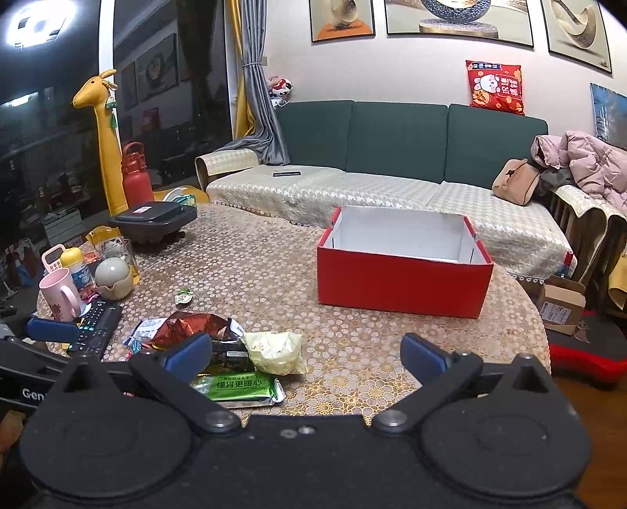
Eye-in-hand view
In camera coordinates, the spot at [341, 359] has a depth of 38.7 cm.
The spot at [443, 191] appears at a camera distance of 129.8 cm.
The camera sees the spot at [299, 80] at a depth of 190.8 cm.
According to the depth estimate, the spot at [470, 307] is 41.8 cm from the camera.
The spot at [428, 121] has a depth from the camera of 145.4 cm.
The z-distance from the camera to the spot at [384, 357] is 38.3 cm.
